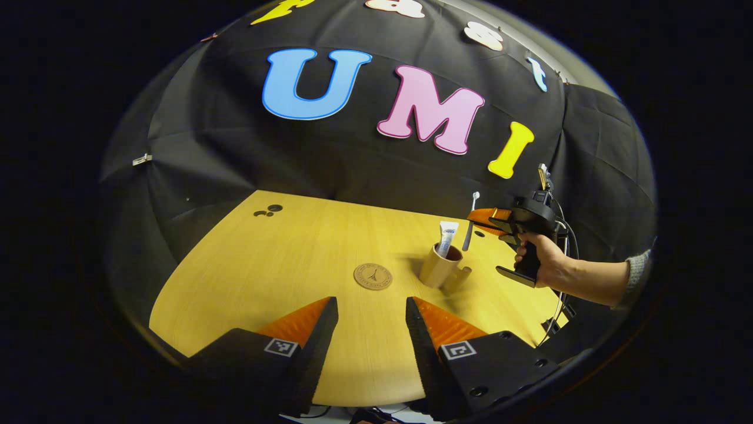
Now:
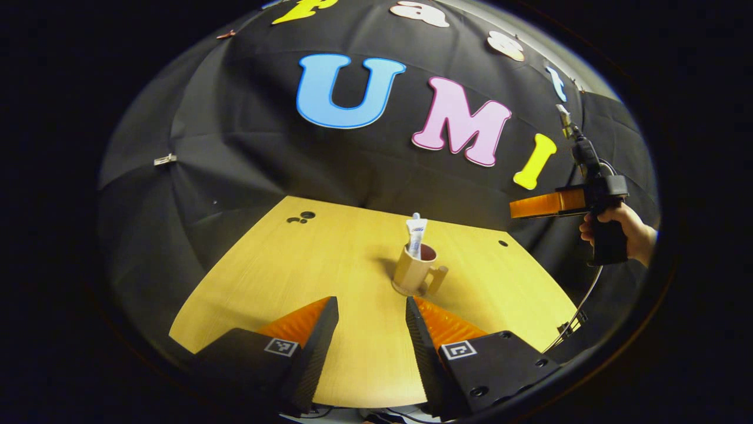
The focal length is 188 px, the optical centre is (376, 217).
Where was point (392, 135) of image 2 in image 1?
[358, 125]
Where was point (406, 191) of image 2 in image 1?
[374, 181]
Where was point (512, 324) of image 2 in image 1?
[488, 318]
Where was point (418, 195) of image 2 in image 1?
[386, 185]
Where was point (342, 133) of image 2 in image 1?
[307, 125]
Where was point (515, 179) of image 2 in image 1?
[490, 167]
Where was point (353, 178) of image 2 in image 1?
[319, 170]
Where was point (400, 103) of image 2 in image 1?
[365, 92]
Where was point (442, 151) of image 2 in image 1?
[410, 139]
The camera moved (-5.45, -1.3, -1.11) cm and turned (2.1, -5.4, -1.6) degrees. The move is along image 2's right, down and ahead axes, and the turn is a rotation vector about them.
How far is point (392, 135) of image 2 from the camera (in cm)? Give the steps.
In image 1: (358, 125)
Lens distortion: too large to triangulate
Depth ~ 57.3 cm
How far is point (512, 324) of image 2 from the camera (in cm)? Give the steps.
In image 1: (488, 318)
Lens distortion: too large to triangulate
Depth ~ 31.1 cm
